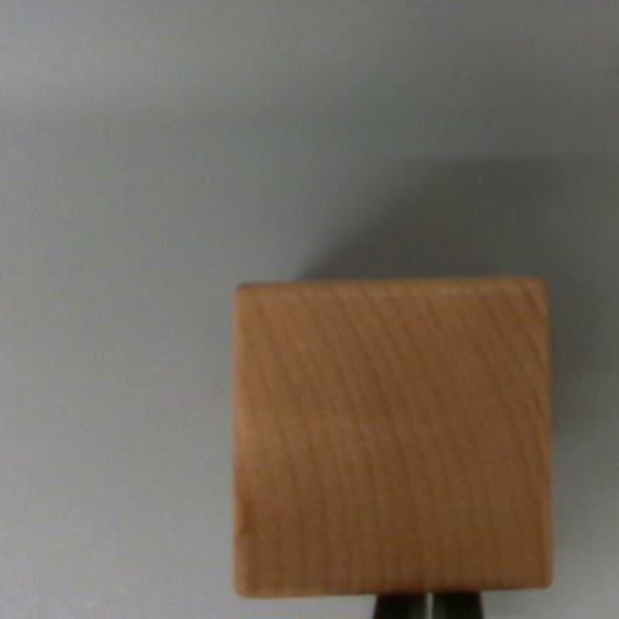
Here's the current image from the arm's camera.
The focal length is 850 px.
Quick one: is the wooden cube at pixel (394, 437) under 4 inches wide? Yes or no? Yes
